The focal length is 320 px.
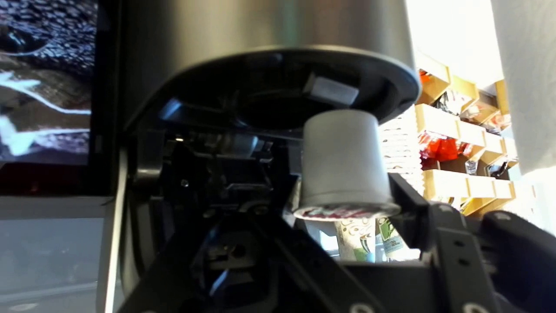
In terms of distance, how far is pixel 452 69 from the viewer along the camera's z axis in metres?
0.797

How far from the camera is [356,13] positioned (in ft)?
0.350

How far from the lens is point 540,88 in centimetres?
17.8

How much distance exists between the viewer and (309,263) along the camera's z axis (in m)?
0.087

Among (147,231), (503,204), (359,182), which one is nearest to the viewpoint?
(359,182)

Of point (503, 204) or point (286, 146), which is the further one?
point (503, 204)

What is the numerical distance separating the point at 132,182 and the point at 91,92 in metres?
0.049

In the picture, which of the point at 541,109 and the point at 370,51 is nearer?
the point at 370,51

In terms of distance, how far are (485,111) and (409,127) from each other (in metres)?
0.561

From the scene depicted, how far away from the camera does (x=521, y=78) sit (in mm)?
194

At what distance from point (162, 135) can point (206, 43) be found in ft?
0.243

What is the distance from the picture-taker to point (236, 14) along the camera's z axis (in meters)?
0.105

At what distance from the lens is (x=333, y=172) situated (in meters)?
0.136

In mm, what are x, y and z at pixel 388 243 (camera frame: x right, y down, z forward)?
(180, 144, 536)

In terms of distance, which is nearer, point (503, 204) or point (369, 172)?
point (369, 172)

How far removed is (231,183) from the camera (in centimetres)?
17.0

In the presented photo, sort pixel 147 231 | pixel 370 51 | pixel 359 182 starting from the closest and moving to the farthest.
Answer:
pixel 370 51
pixel 359 182
pixel 147 231

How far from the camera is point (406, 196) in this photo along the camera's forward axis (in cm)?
13.8

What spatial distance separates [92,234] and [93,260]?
0.035 metres

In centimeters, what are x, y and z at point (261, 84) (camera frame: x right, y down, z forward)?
(-0.8, -2.9, 12.8)

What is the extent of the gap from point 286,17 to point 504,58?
0.186 metres

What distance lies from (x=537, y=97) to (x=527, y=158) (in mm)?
35

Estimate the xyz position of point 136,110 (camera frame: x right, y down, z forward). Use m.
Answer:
(-0.067, -0.022, 0.146)
